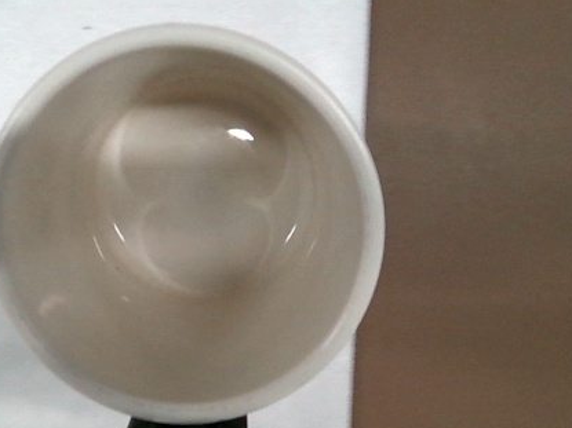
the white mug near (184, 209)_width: 118 mm.
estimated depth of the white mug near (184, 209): 202 mm.
